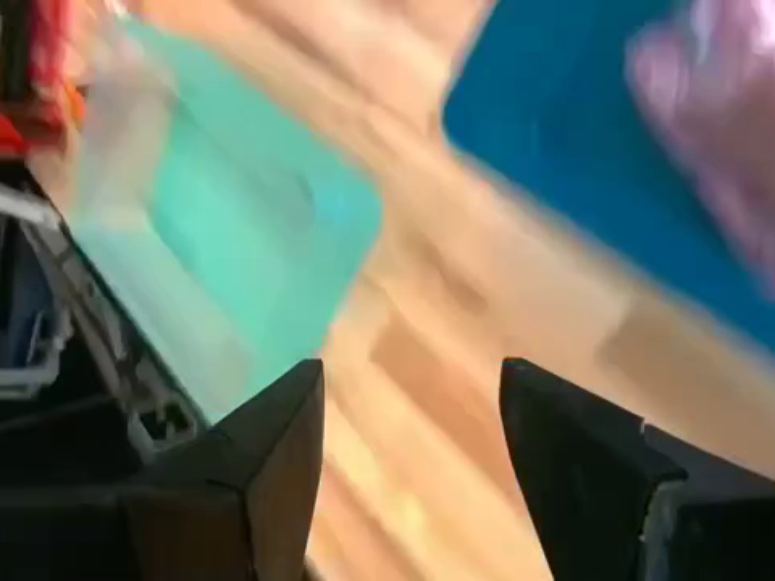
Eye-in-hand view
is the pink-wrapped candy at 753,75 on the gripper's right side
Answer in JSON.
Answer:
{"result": true}
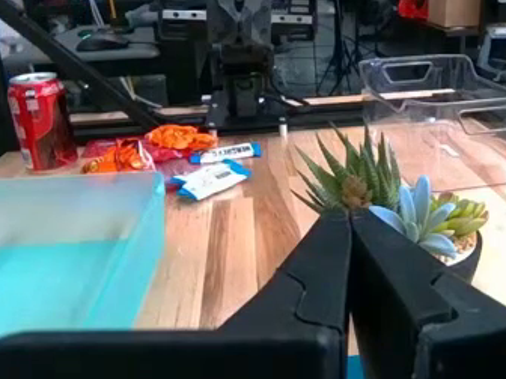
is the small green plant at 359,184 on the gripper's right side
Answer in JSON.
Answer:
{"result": true}
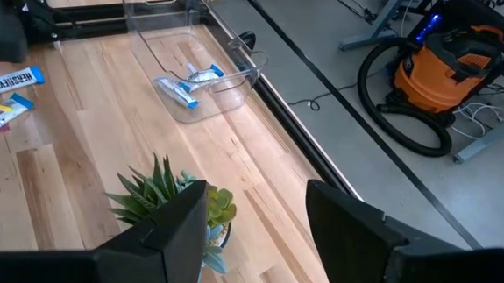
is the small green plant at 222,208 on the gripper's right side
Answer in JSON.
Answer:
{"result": false}
